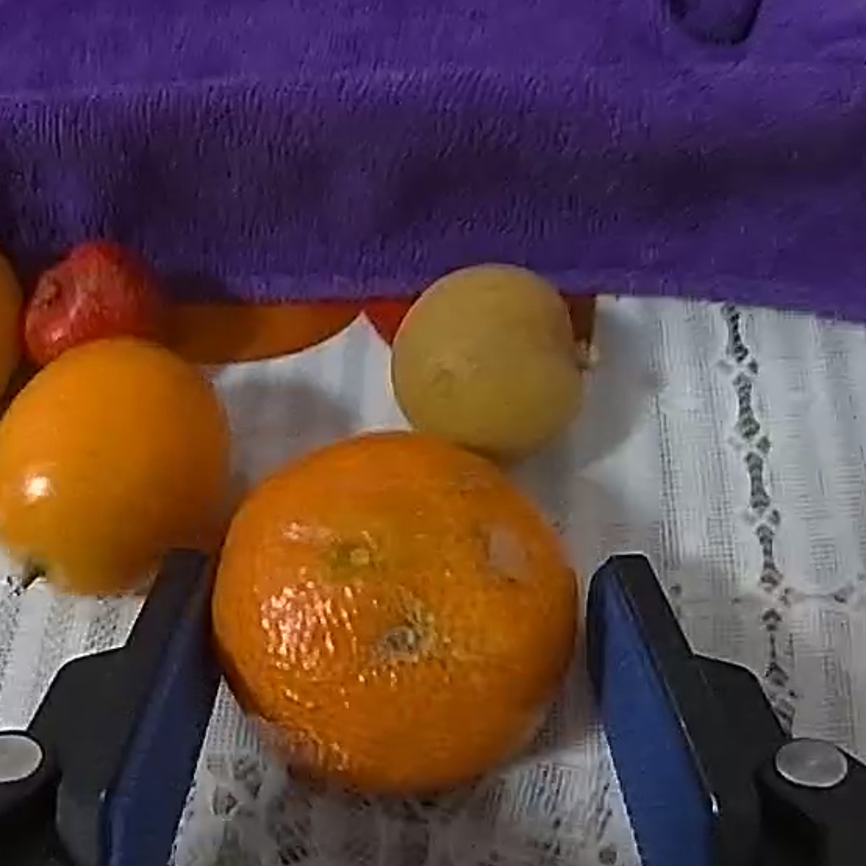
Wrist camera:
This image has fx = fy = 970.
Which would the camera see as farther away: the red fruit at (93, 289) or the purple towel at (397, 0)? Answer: the purple towel
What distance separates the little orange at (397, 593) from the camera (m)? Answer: 0.097 m
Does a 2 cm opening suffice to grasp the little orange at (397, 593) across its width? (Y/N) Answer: N
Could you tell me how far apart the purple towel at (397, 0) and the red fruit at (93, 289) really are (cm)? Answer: 10.6 cm
